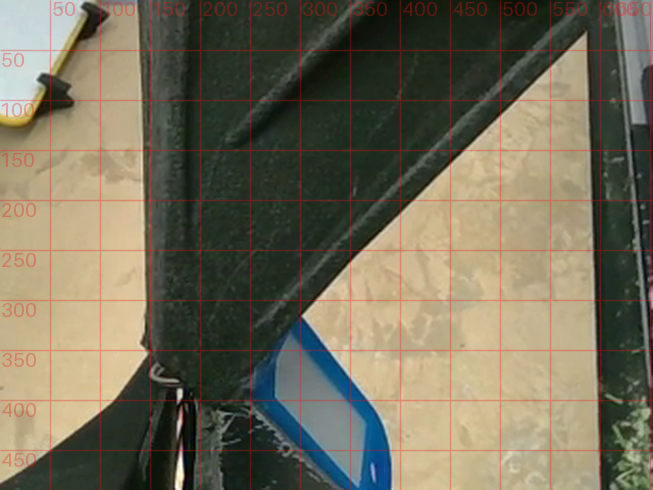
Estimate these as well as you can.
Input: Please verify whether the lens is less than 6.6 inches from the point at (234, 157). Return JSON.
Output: {"value": true}
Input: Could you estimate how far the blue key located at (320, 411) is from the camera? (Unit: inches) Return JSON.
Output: {"value_in": 5.1}
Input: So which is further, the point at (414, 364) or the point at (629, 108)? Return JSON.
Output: {"value": "point at (629, 108)"}
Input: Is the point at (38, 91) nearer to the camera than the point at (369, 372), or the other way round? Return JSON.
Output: {"value": "point at (369, 372)"}
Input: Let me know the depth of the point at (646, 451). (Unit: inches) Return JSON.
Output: {"value_in": 16.2}
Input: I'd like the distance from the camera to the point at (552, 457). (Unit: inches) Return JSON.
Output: {"value_in": 16.1}
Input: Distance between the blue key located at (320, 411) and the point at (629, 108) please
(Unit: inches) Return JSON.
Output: {"value_in": 22.1}
